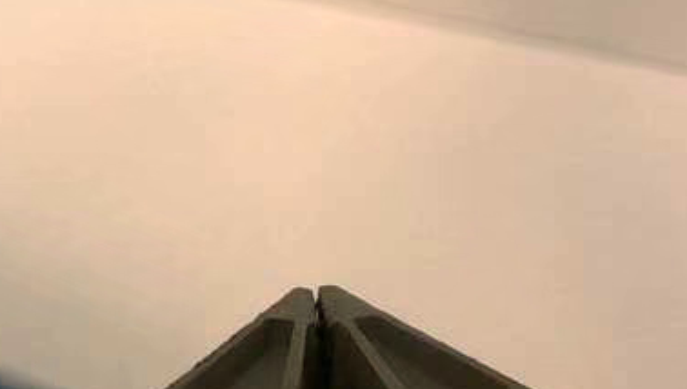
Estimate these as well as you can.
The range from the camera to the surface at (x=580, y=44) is 24 inches.
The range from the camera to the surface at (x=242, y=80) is 23 inches.
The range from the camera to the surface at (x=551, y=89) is 23 inches.
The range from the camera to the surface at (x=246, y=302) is 18 inches.
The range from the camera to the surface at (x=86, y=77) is 22 inches.
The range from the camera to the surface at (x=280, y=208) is 20 inches.
